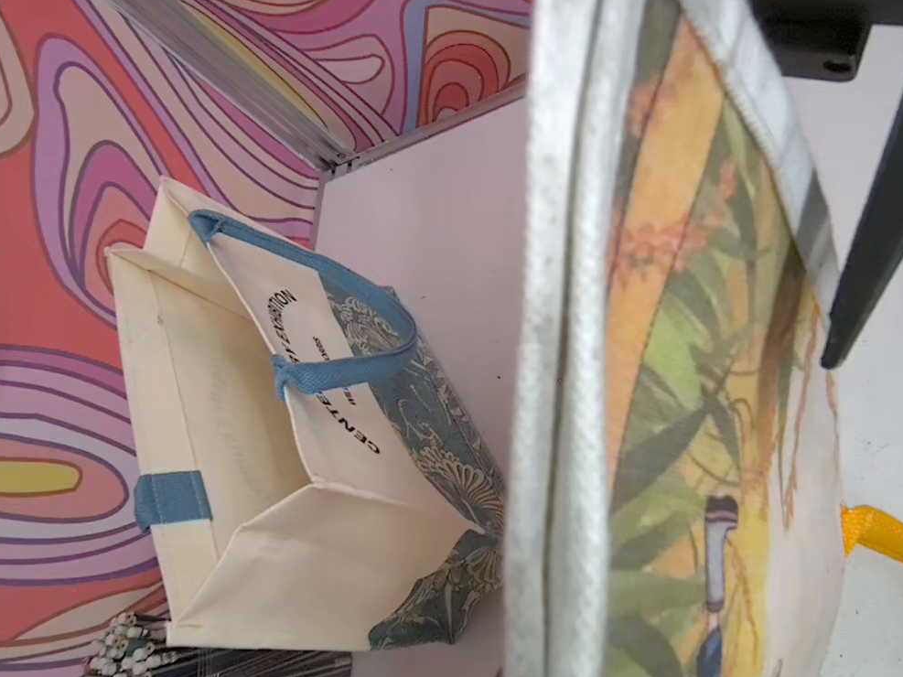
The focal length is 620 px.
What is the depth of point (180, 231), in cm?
48.6
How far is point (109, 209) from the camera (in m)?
0.604
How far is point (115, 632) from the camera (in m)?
0.429
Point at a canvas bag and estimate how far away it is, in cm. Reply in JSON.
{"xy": [322, 481], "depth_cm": 30.6}
